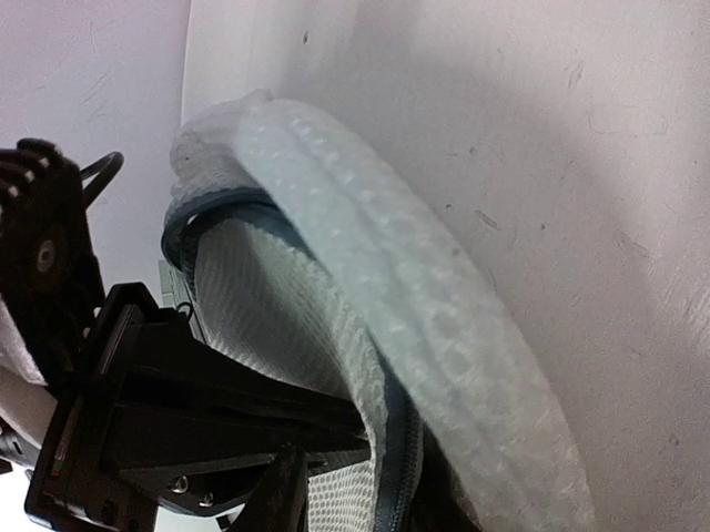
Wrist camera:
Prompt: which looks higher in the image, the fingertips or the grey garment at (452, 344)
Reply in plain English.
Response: The grey garment at (452, 344) is higher in the image.

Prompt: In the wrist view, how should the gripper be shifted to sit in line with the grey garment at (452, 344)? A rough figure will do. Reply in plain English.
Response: 2 cm right and 4 cm up, roughly.

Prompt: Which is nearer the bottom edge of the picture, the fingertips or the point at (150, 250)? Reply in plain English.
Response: The fingertips are closer to the bottom edge than the point at (150, 250).

